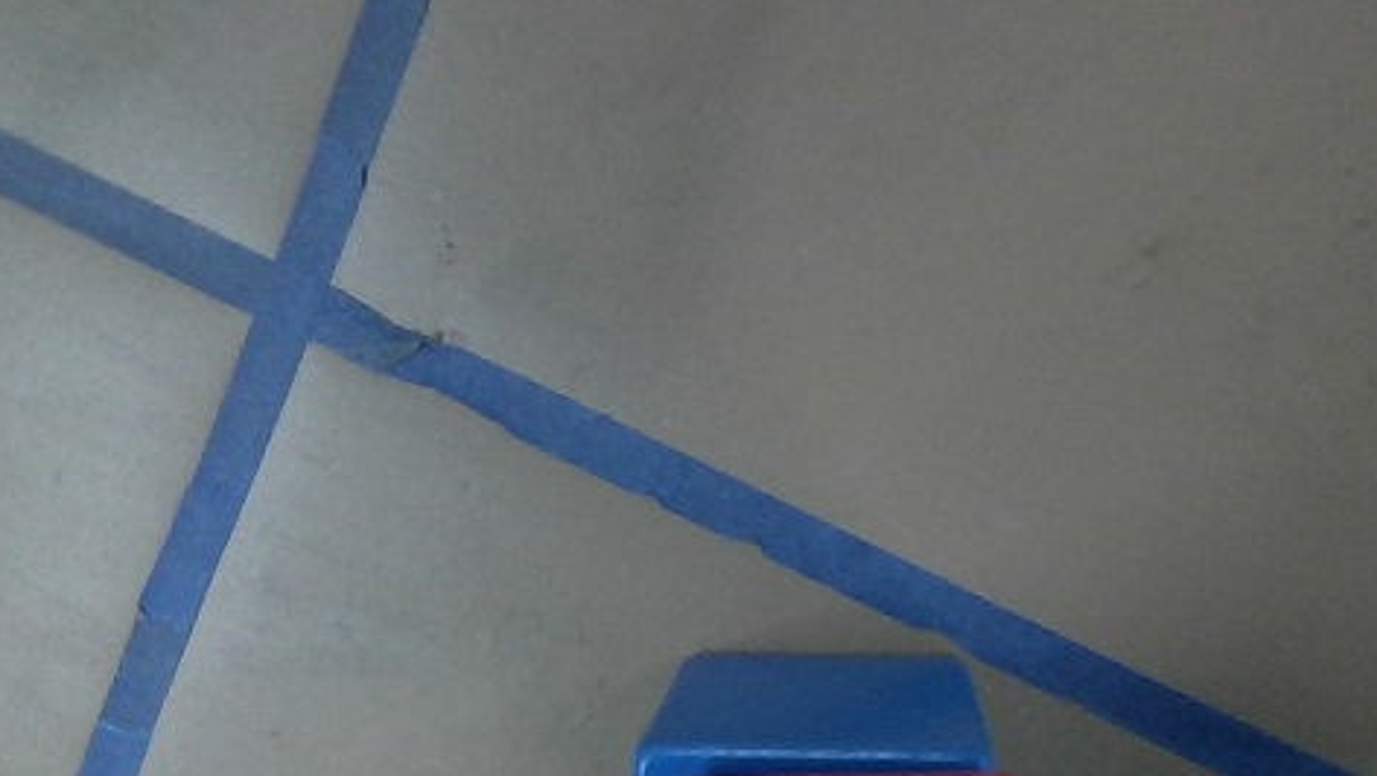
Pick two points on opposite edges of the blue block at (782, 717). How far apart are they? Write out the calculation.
True size: about 4.9 cm
Edge pixels: (649, 729), (975, 700)
Size in pixels = sqrt((975 - 649)^2 + (729 - 700)^2) = 327 px
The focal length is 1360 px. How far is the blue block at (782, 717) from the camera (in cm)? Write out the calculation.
Depth = focal length * true size / size in pixels = 1360 * 4.9 / 327 = 20.4 cm
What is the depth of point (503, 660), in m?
0.234
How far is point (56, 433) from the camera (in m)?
0.233
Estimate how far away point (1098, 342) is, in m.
0.215
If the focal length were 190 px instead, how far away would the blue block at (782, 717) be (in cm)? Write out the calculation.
Depth = focal length * true size / size in pixels = 190 * 4.9 / 327 = 2.8 cm
